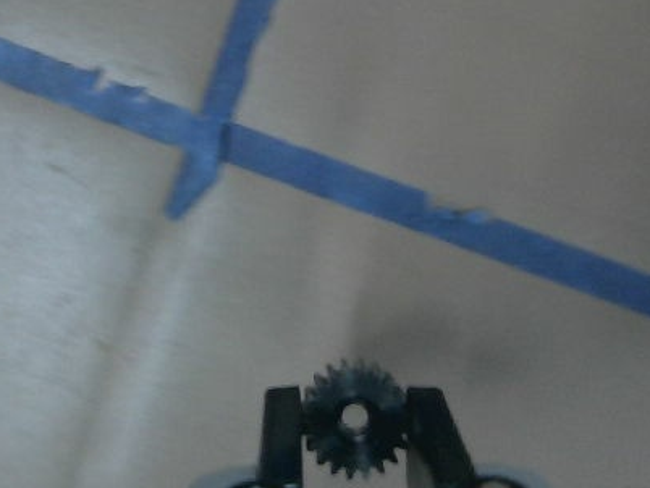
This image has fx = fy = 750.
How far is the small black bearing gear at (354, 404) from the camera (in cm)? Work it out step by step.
Real span ~ 2.1 cm
Endpoints: (354, 364), (354, 474)
Apparent span = 474 - 364 = 110 px
Distance = focal length * real span / apparent span = 750 * 2.1 / 110 = 14.3 cm
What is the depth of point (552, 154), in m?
0.18
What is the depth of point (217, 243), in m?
0.19
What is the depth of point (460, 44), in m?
0.18
